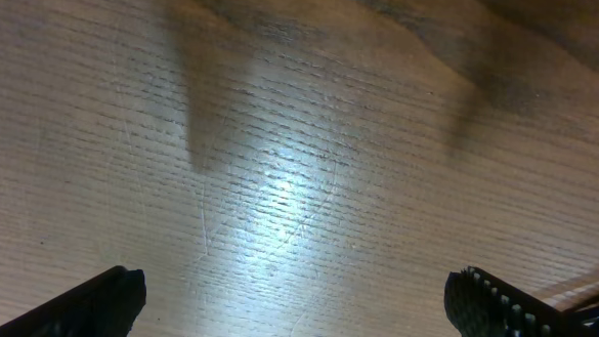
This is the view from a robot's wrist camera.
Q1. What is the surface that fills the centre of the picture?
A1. It is a brown wooden surface, such as a tabletop, with visible grain.

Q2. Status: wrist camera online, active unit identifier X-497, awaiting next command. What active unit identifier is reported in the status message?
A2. The active unit identifier is X-497.

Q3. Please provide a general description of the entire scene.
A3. The photo shows a scratched brown wooden surface with a bright reflection near the middle and soft dark shadows or reflections towards the top. Two black gripper fingers appear at the lower corners, and part of a dark, unidentified item is visible at the lower right edge. The central area of the surface is empty.

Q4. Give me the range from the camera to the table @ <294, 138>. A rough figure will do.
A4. 12 centimeters

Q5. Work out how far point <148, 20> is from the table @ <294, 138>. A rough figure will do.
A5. 6 centimeters

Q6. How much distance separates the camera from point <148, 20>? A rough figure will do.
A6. 10 centimeters

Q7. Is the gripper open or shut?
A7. Open

